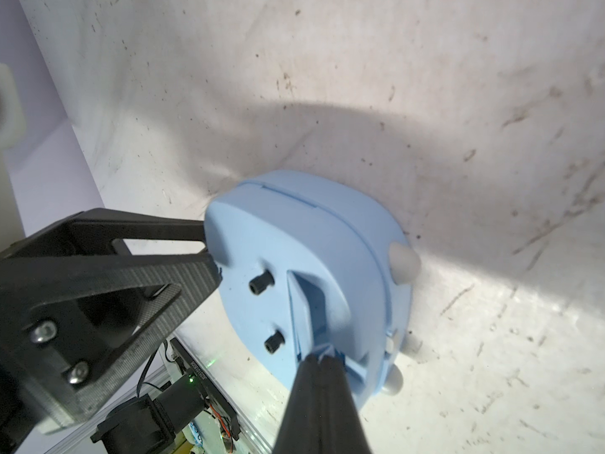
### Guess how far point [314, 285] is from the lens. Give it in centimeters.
9 centimetres

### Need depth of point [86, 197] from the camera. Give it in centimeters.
54 centimetres

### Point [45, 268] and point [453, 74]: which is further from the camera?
Point [45, 268]

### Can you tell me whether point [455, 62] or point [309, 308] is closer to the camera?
Point [455, 62]

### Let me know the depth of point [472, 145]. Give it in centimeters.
8 centimetres

